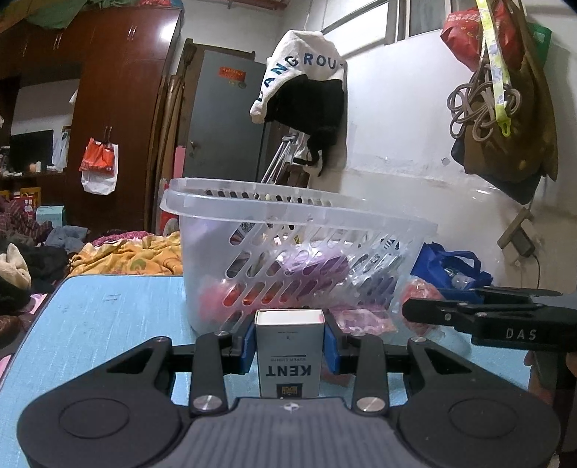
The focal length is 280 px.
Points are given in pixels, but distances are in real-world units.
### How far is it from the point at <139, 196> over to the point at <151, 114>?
0.71 meters

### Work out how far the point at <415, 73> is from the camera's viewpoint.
0.93 meters

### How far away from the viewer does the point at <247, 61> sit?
2.41 meters

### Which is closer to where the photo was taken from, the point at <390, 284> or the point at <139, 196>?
The point at <390, 284>

